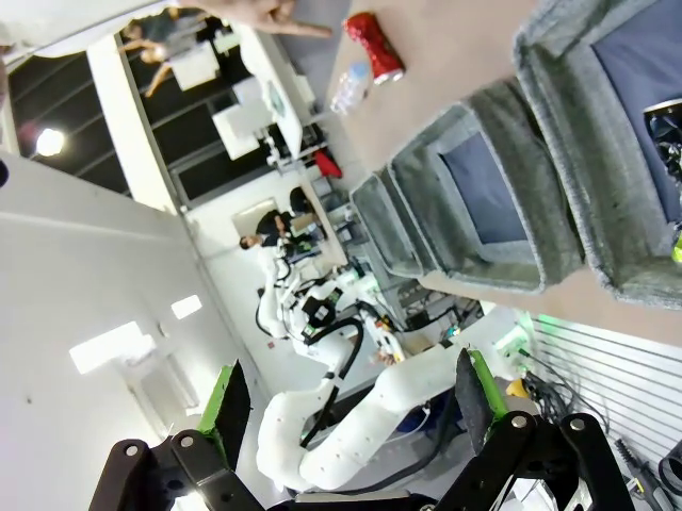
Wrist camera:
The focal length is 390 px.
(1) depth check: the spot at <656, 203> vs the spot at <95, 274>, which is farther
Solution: spot at <95, 274>
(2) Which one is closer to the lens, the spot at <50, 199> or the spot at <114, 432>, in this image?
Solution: spot at <114, 432>
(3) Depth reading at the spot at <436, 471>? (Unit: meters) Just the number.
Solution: 3.46
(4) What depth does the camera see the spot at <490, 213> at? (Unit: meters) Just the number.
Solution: 0.54
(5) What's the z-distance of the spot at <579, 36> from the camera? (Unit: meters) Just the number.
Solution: 0.22
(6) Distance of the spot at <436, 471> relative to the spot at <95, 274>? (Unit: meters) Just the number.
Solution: 3.59
